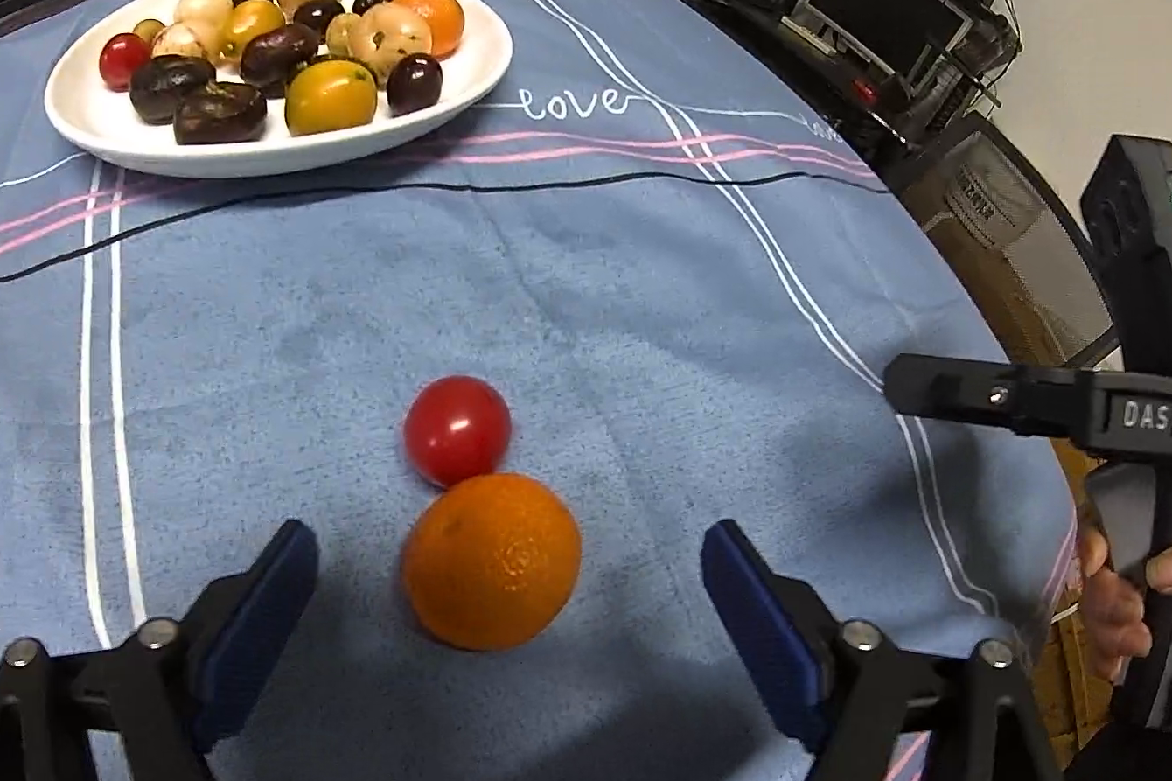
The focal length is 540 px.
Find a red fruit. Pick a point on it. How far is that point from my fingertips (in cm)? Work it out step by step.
Where the fingertips would meet: pixel (505, 516), depth ≈ 13.1 cm
Red fruit: pixel (456, 431), depth ≈ 13.9 cm
Forward = object depth - fingertip depth = 13.9 - 13.1 = 0.8 cm
Right of the fingertips ≈ -1.3 cm
Down from the fingertips ≈ -2.1 cm
Total distance = √(forward² + right² + down²) = √(0.8² + (-1.3)² + (-2.1)²) = 2.6 cm
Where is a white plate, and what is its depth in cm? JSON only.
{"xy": [87, 115], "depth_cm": 18.1}
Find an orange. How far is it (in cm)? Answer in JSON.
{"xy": [491, 561], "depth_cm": 11.3}
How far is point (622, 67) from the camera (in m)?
0.319
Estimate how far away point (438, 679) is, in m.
0.124
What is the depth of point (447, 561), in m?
0.116
